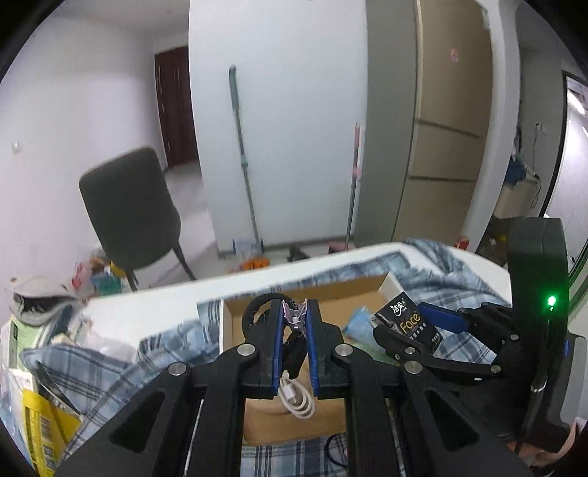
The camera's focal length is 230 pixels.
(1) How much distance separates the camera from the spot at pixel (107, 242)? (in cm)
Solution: 73.6 cm
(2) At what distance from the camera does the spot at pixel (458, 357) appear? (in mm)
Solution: 233 mm
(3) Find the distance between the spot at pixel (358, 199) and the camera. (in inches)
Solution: 57.0 in
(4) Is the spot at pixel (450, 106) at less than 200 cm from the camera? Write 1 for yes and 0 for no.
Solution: 1
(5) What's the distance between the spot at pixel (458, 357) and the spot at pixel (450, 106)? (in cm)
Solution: 95.5 cm
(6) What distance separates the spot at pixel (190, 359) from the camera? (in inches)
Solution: 9.4 in
